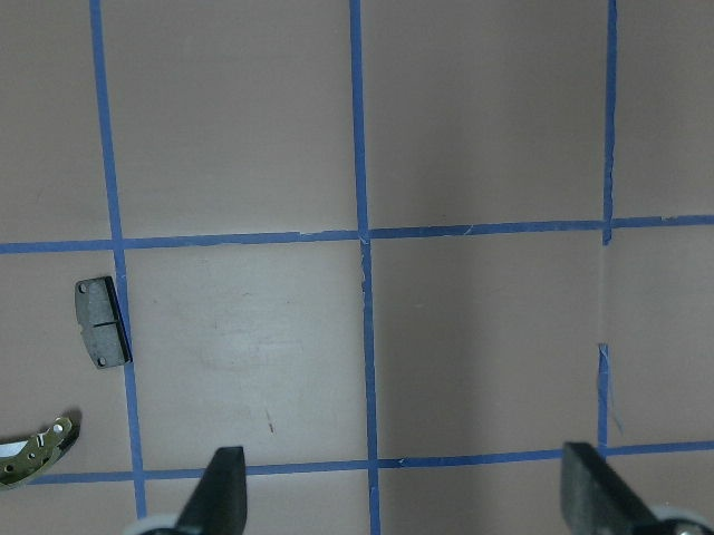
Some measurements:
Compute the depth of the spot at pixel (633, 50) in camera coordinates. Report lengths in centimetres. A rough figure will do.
50cm
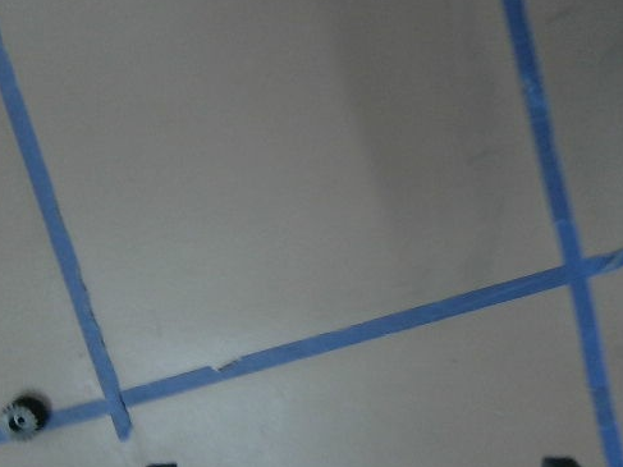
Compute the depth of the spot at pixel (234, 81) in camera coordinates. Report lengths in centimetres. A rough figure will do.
29cm
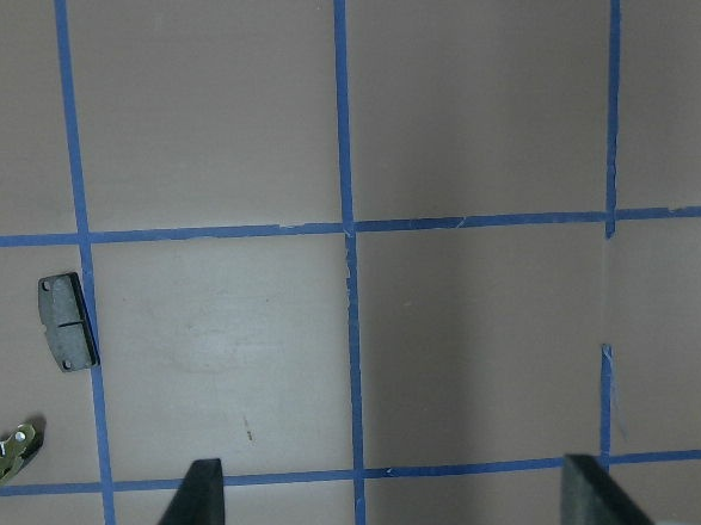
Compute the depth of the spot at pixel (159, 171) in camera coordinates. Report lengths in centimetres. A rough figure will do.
49cm
